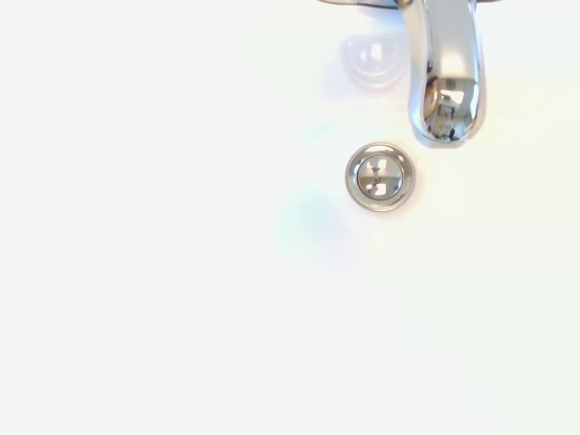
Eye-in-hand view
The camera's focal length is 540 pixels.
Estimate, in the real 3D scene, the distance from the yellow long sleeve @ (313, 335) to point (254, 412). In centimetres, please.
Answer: not visible
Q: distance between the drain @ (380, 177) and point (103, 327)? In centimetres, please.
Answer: 27.0 cm
